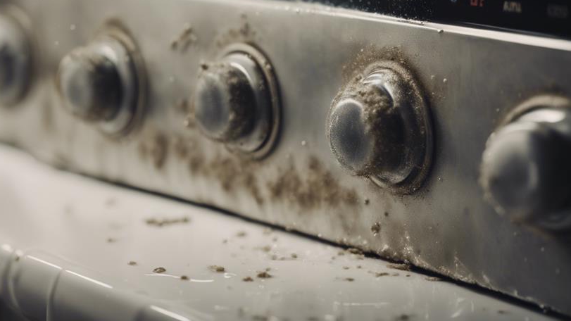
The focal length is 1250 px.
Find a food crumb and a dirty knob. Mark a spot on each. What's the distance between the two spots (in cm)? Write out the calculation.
Food crumb: at (166, 221), depth ≈ 57.4 cm
Dirty knob: at (90, 84), depth ≈ 58.5 cm
Gap across the image ≈ 7.3 cm
Depth gap = 58.5 - 57.4 = 1.1 cm
Total distance = sqrt(gap across the image^2 + depth gap^2) = sqrt(7.3^2 + 1.1^2) = 7.4 cm
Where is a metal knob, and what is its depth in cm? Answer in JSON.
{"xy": [382, 129], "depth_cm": 48.6}
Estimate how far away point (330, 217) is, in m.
0.534
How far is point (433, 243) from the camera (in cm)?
50.0
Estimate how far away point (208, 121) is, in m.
0.538
